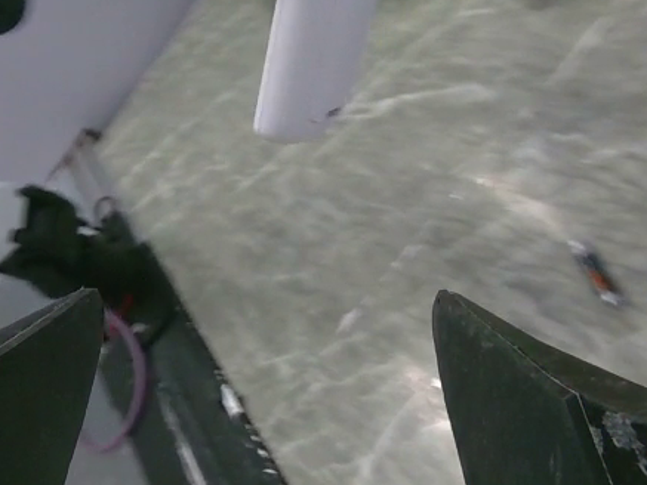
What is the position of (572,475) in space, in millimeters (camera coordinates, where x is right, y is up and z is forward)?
(33, -31, 79)

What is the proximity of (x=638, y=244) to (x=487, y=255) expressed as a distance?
0.289 feet

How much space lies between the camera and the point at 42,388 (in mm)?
111

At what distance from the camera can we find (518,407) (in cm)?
9.7

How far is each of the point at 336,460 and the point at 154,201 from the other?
14.72 inches

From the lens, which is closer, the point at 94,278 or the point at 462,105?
the point at 462,105

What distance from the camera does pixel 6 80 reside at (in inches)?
28.40

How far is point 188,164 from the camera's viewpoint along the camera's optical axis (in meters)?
0.64

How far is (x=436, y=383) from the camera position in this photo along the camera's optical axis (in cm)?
38.6

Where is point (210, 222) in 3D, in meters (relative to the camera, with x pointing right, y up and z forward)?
(-0.114, 0.020, 0.580)

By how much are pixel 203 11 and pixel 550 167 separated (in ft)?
1.72

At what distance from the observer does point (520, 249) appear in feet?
1.26

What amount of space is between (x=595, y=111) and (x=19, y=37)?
0.67 meters

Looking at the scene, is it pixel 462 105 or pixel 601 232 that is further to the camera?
pixel 462 105

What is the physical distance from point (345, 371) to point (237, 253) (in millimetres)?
170

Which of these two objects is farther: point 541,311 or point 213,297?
point 213,297

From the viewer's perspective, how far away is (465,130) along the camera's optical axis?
17.23 inches

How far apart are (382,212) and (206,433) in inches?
9.27

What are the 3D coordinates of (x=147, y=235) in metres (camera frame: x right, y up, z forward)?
(-0.197, 0.008, 0.640)

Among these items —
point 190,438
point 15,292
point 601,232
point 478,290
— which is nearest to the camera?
point 601,232

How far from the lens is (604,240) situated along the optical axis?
35.5 cm

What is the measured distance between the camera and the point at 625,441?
0.07m

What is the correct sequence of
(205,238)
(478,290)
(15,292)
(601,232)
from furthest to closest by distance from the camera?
(15,292) → (205,238) → (478,290) → (601,232)
